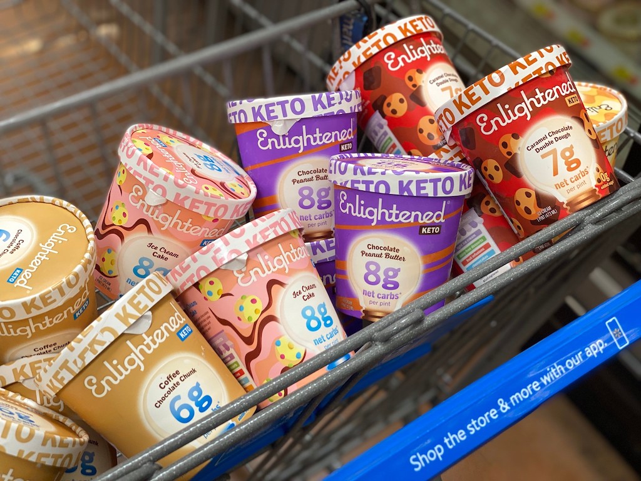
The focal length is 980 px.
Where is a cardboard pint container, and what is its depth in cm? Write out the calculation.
Position in the image: (262, 297)
Endpoints: (218, 240), (320, 374)
Size in pixels = sqrt((320 - 218)^2 + (374 - 240)^2) = 168 px
Actual size ≈ 10.5 cm
Distance = focal length * actual size / size in pixels = 980 * 10.5 / 168 = 61.2 cm
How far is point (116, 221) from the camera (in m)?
0.649
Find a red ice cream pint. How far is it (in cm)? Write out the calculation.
Position in the image: (530, 139)
Endpoints: (493, 72), (570, 212)
Size in pixels = sqrt((570 - 493)^2 + (212 - 72)^2) = 160 px
Actual size ≈ 10.3 cm
Distance = focal length * actual size / size in pixels = 980 * 10.3 / 160 = 63.1 cm
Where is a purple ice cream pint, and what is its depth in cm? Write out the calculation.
Position in the image: (394, 228)
Endpoints: (365, 319), (417, 156)
Size in pixels = sqrt((417 - 365)^2 + (319 - 156)^2) = 171 px
Actual size ≈ 11.1 cm
Distance = focal length * actual size / size in pixels = 980 * 11.1 / 171 = 63.6 cm
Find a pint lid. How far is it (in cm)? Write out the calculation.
Position in the image: (402, 175)
Endpoints: (330, 169), (472, 181)
Size in pixels = sqrt((472 - 330)^2 + (181 - 169)^2) = 143 px
Actual size ≈ 9.1 cm
Distance = focal length * actual size / size in pixels = 980 * 9.1 / 143 = 62.4 cm
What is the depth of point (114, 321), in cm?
56.4
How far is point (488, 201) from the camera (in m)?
0.675
